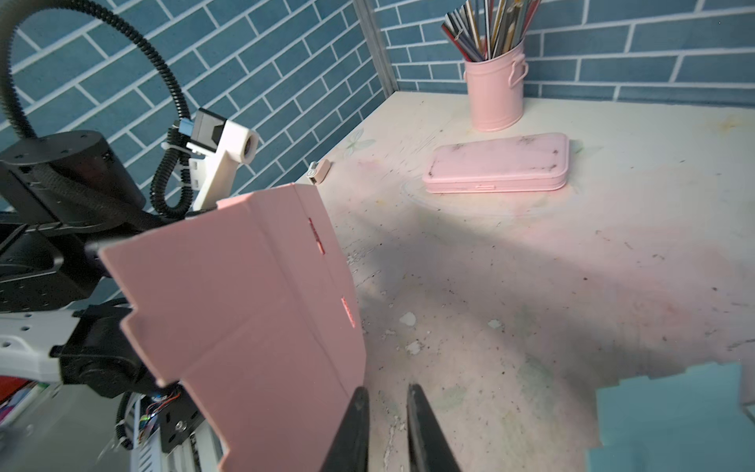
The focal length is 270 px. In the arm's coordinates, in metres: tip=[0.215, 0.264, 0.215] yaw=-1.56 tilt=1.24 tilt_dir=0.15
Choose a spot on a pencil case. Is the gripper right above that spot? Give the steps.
Pencil case: at (523, 163)
Going straight down, the gripper lands at: (467, 465)
Error right in the image ≈ 0.151 m
Error up in the image ≈ 0.311 m
Image right, in the arm's axes = (cos(yaw), sin(yaw)) = (cos(-1.56), sin(-1.56)) = (0.011, -1.000)
Image up, in the arm's axes = (-sin(yaw), cos(yaw)) = (1.000, 0.011)
Move = error right × image right + error up × image up = 0.151 × (0.011, -1.000) + 0.311 × (1.000, 0.011) = (0.313, -0.148) m
Target = tip + move = (0.215, 0.264) + (0.313, -0.148) = (0.528, 0.116) m
Length of the move = √(0.313² + (-0.148)²) = 0.346 m
Lined up (within 0.02 m)? 0.346 ≥ 0.02, so no
